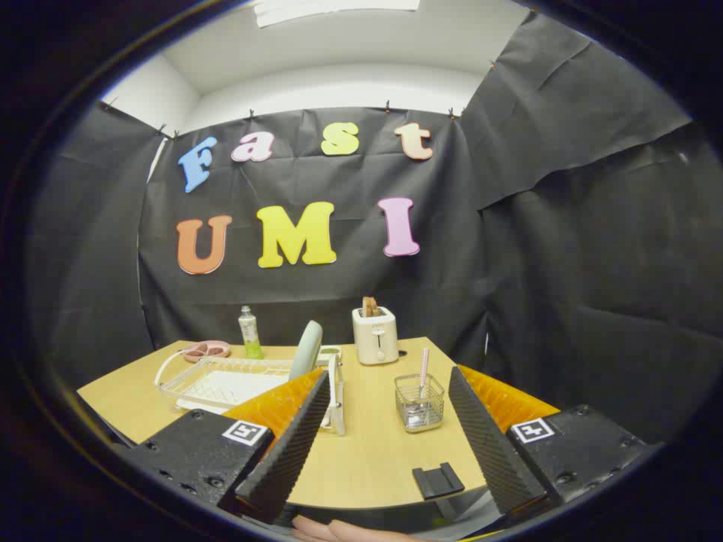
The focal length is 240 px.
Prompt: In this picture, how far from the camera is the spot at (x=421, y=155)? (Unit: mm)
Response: 1085

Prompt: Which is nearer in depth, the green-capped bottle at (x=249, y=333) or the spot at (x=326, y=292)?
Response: green-capped bottle at (x=249, y=333)

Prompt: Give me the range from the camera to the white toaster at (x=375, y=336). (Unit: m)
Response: 0.700

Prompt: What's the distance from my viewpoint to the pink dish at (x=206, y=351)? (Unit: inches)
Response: 29.7

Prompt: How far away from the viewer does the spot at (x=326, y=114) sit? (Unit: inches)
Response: 42.2

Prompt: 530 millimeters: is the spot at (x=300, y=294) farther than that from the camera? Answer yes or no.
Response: Yes.

